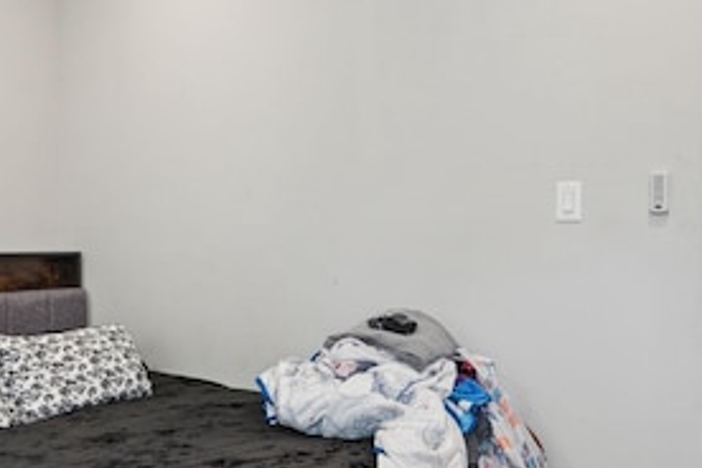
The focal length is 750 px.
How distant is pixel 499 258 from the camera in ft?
8.05

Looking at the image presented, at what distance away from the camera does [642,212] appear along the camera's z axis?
222cm

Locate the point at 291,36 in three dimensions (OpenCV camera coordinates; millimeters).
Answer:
(-221, -749, 2959)

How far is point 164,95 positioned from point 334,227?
1.07m

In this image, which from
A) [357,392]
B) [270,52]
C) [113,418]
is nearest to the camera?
[357,392]

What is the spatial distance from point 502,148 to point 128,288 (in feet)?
6.08

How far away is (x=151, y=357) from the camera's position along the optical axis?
3.33 m

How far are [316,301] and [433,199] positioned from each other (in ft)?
2.01

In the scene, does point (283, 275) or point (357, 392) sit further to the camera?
point (283, 275)

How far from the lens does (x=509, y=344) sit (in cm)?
243

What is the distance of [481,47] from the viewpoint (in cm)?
252

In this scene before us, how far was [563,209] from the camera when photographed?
2.34 metres

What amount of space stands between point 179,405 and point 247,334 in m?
0.46

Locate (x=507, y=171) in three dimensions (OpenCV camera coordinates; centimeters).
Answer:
(51, -20, 245)

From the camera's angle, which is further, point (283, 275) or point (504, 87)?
point (283, 275)

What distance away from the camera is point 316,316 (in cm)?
284

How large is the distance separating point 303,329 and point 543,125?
1.17 meters

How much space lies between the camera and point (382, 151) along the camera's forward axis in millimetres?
2704

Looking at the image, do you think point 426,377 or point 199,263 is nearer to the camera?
point 426,377

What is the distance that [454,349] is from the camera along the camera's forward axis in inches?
95.2

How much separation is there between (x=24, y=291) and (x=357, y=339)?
1.78 m

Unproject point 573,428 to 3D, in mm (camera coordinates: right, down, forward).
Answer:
(708, 618, 2319)

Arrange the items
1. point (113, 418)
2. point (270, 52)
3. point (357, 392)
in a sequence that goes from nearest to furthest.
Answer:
point (357, 392), point (113, 418), point (270, 52)
